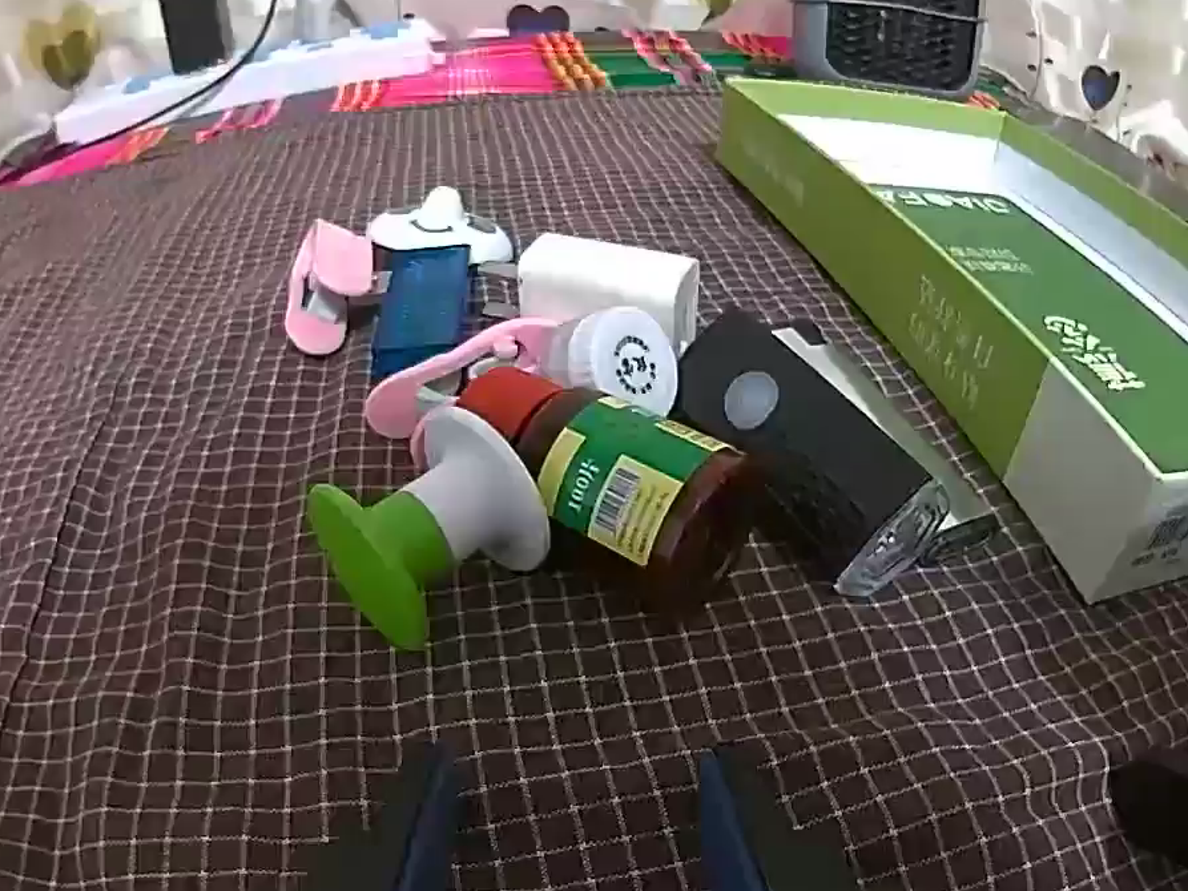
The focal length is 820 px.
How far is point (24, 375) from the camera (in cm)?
21.3
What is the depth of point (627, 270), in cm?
17.6
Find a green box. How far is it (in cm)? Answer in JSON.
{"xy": [1154, 400], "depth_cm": 19.2}
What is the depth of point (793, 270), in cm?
23.5
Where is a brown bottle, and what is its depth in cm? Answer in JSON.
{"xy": [643, 498], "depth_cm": 13.1}
